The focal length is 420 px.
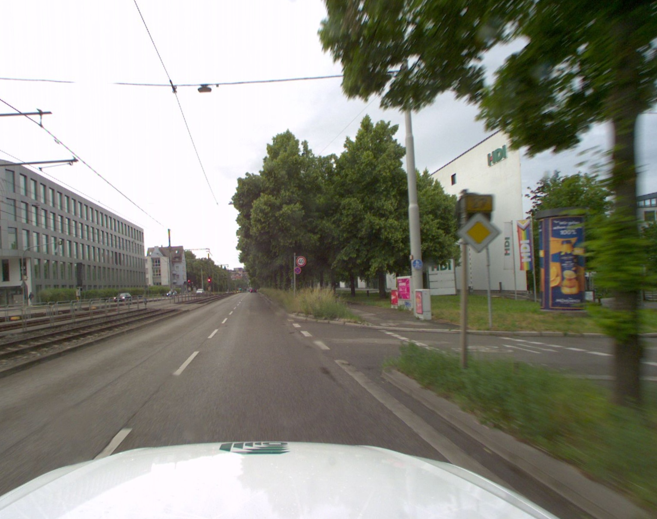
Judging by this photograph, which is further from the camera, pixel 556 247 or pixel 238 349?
pixel 556 247

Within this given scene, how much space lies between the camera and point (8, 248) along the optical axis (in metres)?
44.1

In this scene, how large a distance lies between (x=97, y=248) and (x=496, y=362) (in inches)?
3141

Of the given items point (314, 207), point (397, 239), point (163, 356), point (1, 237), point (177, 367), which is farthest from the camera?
point (1, 237)

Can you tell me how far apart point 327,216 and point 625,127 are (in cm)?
2863

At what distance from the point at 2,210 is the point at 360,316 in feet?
156

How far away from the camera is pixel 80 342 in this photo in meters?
11.0

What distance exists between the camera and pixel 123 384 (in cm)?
625

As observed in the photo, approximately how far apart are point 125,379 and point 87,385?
634 millimetres

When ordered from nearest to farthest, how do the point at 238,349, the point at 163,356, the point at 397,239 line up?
the point at 163,356 < the point at 238,349 < the point at 397,239

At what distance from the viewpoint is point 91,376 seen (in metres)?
6.73

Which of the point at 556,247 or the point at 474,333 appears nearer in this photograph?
the point at 474,333

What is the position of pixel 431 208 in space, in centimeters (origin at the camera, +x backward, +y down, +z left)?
(-3243, -356, -707)

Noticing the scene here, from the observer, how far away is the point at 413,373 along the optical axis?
6705 millimetres

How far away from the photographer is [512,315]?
1703 cm

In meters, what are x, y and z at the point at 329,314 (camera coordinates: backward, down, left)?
(-18.53, 2.43, 0.10)

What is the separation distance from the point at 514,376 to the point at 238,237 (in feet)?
117

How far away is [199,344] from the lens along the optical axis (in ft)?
36.5

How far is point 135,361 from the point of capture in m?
8.21

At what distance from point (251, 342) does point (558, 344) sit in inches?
310

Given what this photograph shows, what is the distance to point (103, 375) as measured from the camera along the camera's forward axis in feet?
22.2

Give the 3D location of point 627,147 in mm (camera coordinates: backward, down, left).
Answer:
(-4512, -993, -2661)

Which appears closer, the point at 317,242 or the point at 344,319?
the point at 344,319
